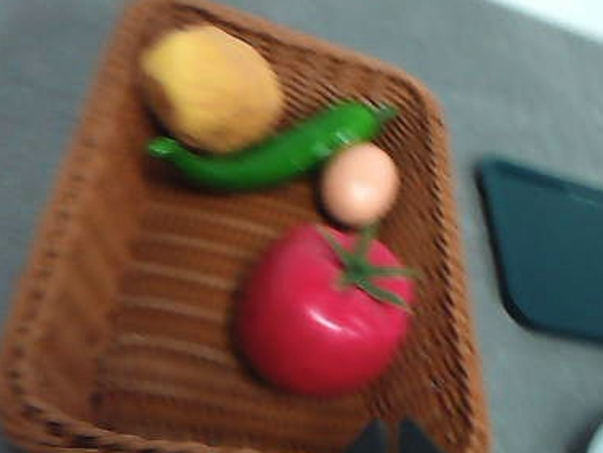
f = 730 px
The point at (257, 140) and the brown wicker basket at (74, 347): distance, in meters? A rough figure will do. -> About 0.17 m, straight-line.
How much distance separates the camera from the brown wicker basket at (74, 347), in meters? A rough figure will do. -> Looks like 0.31 m.
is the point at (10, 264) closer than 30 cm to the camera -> no
